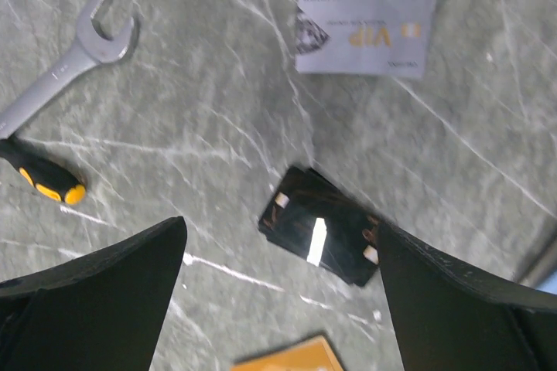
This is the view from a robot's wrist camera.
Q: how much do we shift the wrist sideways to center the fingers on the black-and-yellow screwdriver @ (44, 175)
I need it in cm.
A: Just about 19.4 cm left.
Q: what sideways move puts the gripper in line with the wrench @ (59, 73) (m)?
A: That's 0.182 m left.
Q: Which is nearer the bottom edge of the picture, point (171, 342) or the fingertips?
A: Point (171, 342) is nearer the bottom of the picture than the fingertips.
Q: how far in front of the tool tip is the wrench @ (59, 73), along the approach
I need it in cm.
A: I'd say 15.5 cm.
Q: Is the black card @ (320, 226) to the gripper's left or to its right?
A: Right, judging by the image.
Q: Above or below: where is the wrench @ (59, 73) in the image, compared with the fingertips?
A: In the image, the wrench @ (59, 73) is above the fingertips.
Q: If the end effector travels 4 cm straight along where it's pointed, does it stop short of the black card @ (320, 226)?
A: yes
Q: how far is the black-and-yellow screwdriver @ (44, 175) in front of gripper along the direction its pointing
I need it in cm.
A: 9.3 cm forward.
